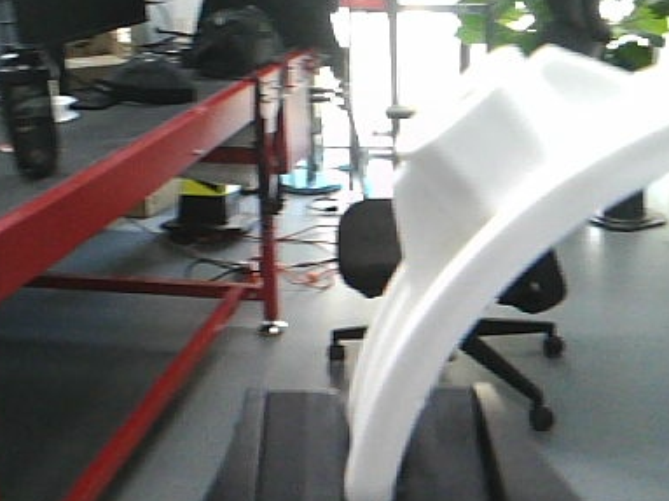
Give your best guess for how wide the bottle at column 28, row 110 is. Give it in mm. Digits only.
85
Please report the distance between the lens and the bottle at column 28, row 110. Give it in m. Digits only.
1.397
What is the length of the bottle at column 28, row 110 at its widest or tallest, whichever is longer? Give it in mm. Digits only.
218
